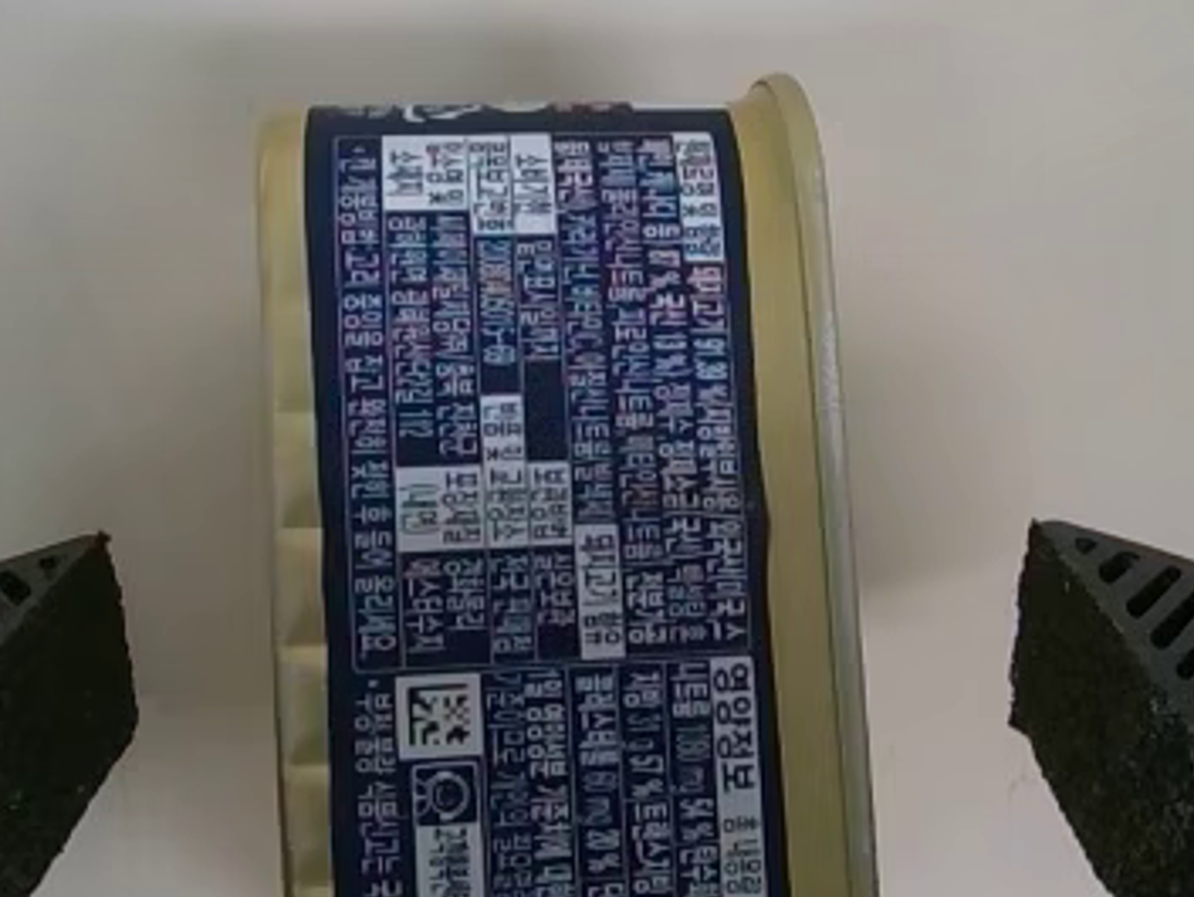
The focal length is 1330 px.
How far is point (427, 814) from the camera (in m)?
0.113
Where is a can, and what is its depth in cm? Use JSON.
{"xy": [573, 759], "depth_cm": 11.4}
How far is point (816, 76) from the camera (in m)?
0.175
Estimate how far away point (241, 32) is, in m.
0.162
